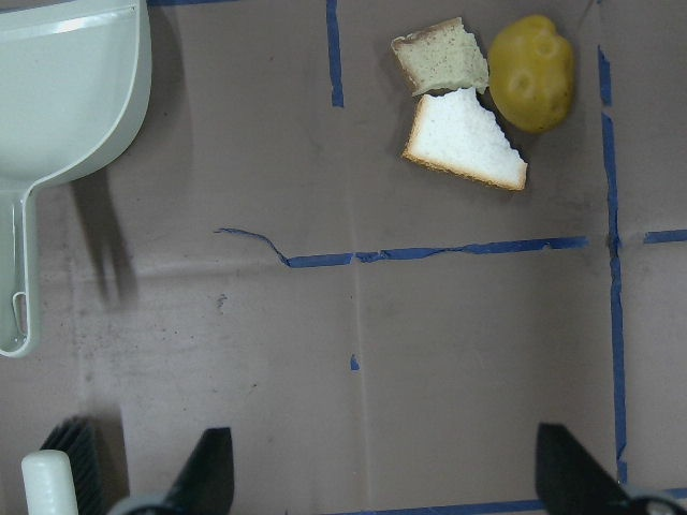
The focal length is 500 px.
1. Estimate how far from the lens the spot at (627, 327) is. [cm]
44.9
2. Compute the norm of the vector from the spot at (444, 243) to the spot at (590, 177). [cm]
14.1
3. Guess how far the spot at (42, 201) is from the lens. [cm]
44.5
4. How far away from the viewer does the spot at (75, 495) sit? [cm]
41.1
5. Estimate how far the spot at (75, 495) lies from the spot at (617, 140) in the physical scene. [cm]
55.4
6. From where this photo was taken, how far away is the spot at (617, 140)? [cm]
44.1
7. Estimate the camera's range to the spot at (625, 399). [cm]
45.3
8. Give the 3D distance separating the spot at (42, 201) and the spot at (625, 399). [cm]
55.5
